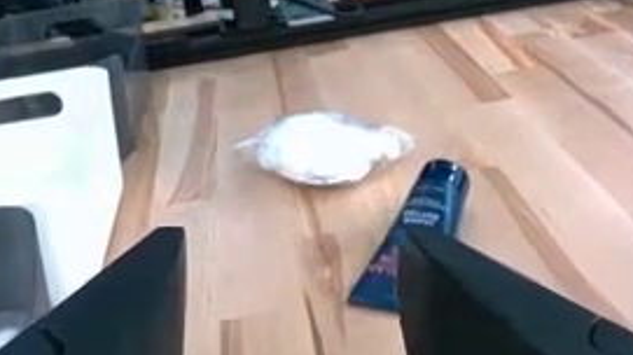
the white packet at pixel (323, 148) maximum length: 12.5 cm
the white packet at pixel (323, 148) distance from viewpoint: 50.0 cm
